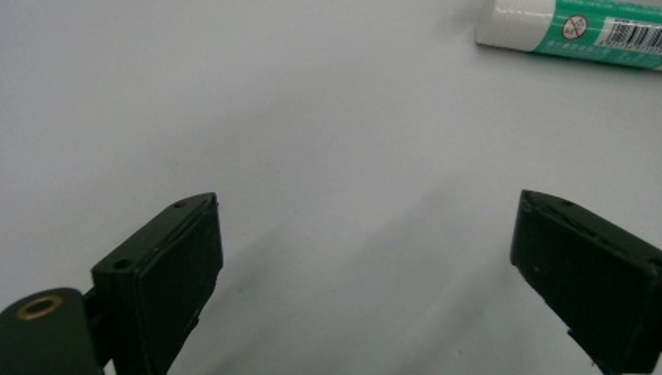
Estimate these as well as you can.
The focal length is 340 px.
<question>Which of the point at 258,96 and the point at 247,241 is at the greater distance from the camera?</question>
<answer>the point at 258,96</answer>
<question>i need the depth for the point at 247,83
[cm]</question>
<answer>15.3 centimetres</answer>
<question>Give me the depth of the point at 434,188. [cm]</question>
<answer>13.0 centimetres</answer>
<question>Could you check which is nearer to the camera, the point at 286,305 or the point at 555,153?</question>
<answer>the point at 286,305</answer>
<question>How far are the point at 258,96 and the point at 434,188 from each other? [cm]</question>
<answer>8.5 centimetres</answer>
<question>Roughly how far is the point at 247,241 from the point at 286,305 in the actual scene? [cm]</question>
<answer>2.6 centimetres</answer>
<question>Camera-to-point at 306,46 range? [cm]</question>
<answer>16.5 centimetres</answer>
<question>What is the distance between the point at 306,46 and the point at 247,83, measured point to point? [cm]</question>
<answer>3.6 centimetres</answer>
